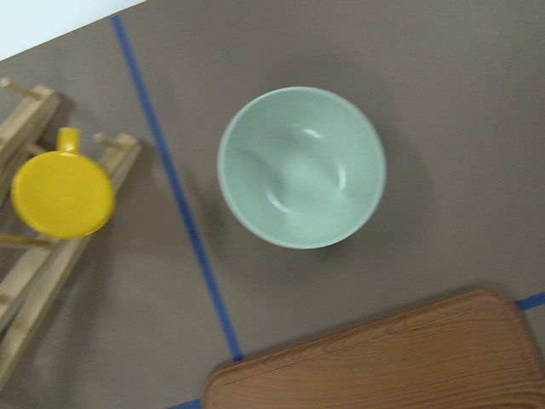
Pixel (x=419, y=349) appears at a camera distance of 0.368 m.
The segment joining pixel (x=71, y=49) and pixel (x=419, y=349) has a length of 0.485 m.
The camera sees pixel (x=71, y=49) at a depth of 0.446 m.
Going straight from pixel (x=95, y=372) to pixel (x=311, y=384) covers 0.220 m.
